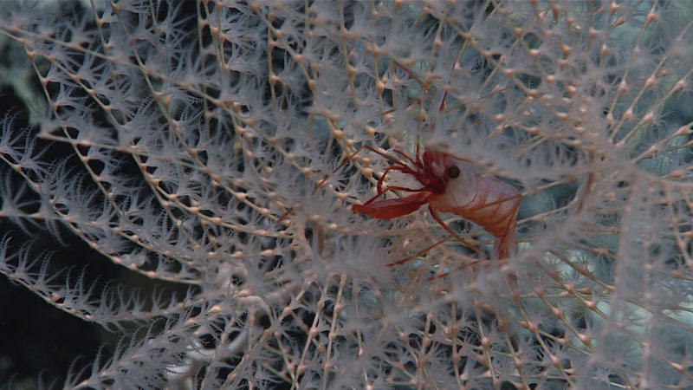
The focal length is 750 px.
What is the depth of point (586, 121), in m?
0.206
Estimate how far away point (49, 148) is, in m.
0.287
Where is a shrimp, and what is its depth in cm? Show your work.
Pixel: (450, 198)
Edge pixels: (364, 147), (516, 217)
Apparent size = √((516 - 364)² + (217 - 147)²) = 167 px
True size ≈ 5.0 cm
Distance = focal length × true size / apparent size = 750 × 5.0 / 167 = 22.5 cm
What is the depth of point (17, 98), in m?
0.283
